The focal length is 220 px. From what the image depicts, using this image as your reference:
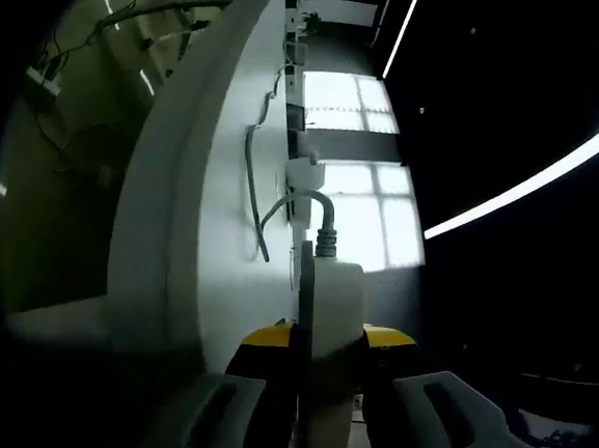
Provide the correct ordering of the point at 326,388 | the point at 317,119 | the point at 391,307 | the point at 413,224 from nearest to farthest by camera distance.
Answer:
the point at 326,388 → the point at 391,307 → the point at 413,224 → the point at 317,119

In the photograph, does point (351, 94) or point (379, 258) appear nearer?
point (379, 258)

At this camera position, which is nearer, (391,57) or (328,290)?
(328,290)

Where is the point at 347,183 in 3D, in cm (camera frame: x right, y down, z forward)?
(67.9, -59.1, 304.1)

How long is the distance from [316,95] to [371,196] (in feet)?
7.085

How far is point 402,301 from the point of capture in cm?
256.7

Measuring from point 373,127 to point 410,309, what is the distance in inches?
117.58

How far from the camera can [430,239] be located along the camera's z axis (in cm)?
272.5

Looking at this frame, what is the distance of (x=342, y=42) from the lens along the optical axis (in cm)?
397.4

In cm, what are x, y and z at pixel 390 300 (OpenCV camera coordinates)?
(118.5, 101.6, 257.3)

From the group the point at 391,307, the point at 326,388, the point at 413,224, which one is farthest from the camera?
the point at 413,224

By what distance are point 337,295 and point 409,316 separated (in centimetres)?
308.3

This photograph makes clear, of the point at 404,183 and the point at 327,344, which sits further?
the point at 404,183

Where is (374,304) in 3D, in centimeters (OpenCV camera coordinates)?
(94.4, 104.4, 255.9)

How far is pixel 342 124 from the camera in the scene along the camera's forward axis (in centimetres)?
332.6

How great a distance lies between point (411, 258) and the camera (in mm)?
2731

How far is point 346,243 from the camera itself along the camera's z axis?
110.10 inches

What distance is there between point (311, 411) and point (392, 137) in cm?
388.7

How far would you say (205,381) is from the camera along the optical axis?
0.054m

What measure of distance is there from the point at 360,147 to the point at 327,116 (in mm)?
824

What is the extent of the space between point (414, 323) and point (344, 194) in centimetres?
209.3

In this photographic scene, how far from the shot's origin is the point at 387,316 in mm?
2512

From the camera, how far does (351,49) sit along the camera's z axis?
3.925m
